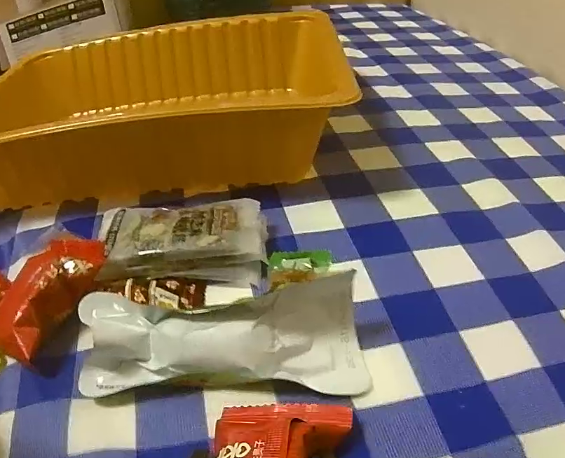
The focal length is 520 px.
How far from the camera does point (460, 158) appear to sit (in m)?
0.338

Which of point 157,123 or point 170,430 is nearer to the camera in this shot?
point 170,430

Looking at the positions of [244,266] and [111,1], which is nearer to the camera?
[244,266]

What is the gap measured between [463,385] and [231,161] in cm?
18.0

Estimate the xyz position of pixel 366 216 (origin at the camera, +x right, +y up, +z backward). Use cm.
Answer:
(4.6, 0.7, -28.7)

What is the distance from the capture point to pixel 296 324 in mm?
201

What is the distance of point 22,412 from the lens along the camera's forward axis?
19.1 cm

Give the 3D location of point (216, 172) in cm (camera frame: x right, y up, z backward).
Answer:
(-3.8, 3.4, -31.0)

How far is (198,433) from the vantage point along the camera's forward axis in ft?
0.592

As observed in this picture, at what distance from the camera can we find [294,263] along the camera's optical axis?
237 millimetres

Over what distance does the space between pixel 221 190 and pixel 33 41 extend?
0.359 metres

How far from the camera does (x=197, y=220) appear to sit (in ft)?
0.836

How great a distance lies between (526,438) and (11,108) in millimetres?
416

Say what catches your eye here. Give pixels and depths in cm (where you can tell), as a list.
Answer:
- brown snack packet (162, 292)
- silver pouch (221, 336): 19.0 cm

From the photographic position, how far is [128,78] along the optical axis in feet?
1.452

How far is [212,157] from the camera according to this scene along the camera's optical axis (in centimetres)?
30.1

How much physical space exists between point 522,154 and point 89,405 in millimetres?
319

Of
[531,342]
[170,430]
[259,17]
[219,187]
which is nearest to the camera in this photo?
[170,430]
